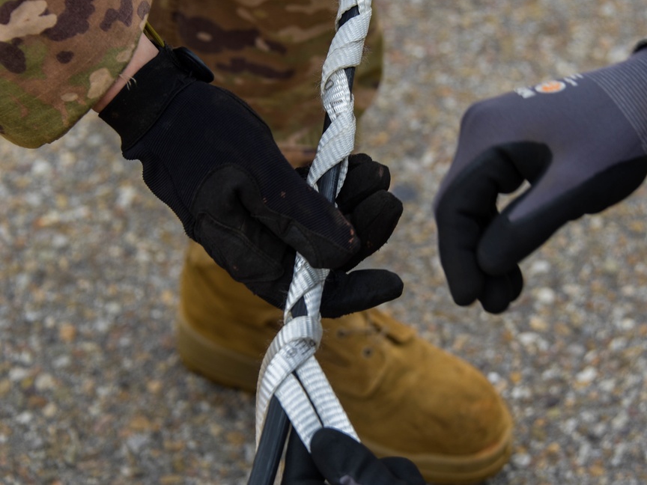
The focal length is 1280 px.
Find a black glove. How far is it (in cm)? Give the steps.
Location: (250, 188)
Opposite edges: (122, 90), (396, 296)
Size in the image = sqrt((396 - 122)^2 + (296 - 90)^2) = 343 px
Real size ≈ 21.6 cm
Distance from the camera = focal length * real size / size in the image = 1280 * 21.6 / 343 = 80.6 cm
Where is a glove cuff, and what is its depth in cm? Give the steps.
Location: (153, 92)
Opposite edges: (112, 128), (195, 55)
Size in the image = sqrt((195 - 112)^2 + (128 - 55)^2) = 111 px
Real size ≈ 7.1 cm
Distance from the camera = focal length * real size / size in the image = 1280 * 7.1 / 111 = 81.9 cm
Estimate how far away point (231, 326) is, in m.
1.081
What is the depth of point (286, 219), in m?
0.789
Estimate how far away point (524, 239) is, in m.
0.826
